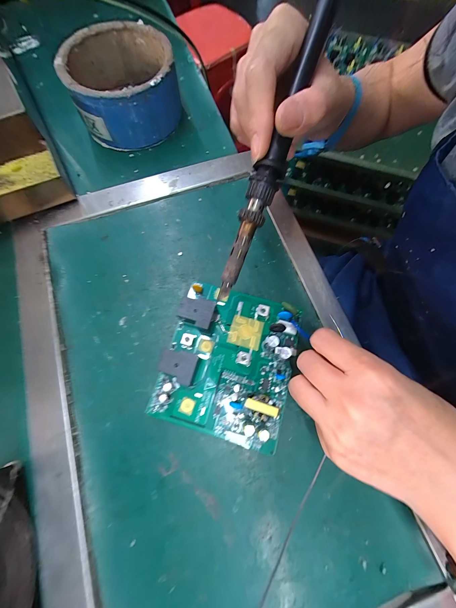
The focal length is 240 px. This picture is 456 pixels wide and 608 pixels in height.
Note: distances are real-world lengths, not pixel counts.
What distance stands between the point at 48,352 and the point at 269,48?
282 mm

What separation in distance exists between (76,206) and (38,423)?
22.1cm

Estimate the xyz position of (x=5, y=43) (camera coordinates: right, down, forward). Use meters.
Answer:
(-0.311, -0.364, 0.341)

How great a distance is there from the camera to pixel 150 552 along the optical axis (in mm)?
186

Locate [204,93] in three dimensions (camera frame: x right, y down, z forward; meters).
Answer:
(-0.032, -0.288, 0.335)

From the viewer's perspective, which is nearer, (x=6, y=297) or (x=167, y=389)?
(x=167, y=389)

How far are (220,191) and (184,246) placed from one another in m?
0.082

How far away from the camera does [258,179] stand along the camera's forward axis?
0.528 feet

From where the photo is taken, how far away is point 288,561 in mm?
181

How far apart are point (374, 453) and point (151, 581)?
7.47 inches

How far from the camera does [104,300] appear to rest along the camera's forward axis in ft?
0.813

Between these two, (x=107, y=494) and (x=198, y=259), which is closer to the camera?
(x=107, y=494)

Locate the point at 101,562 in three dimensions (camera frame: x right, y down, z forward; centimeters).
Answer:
(-9.4, 19.2, 18.1)

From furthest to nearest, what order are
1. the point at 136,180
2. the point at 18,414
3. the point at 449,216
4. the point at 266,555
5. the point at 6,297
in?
the point at 136,180, the point at 6,297, the point at 18,414, the point at 266,555, the point at 449,216

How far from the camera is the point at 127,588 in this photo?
0.178 metres

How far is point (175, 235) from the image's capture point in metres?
0.269

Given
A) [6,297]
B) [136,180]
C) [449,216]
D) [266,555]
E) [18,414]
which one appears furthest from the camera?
[136,180]

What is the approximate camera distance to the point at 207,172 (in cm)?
28.5

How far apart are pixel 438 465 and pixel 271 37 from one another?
25.4 centimetres

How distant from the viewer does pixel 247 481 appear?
198mm

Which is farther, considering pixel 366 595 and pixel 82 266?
pixel 82 266

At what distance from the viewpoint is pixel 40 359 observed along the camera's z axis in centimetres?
22.4

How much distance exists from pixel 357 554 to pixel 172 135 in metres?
0.448
